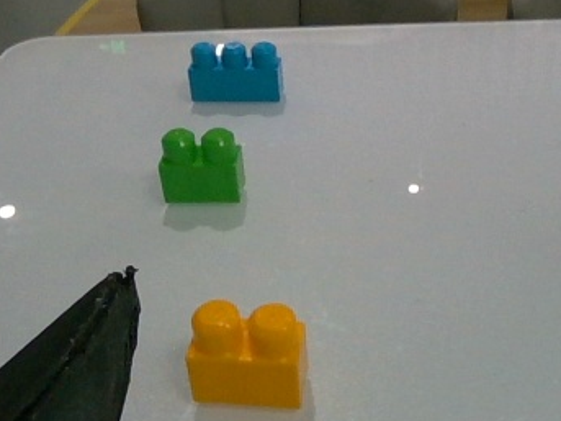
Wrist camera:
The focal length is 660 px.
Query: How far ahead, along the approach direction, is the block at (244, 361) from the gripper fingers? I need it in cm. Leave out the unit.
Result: 16.7
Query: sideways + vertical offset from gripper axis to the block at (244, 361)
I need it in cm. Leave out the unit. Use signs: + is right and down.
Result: [-5.3, 22.1]
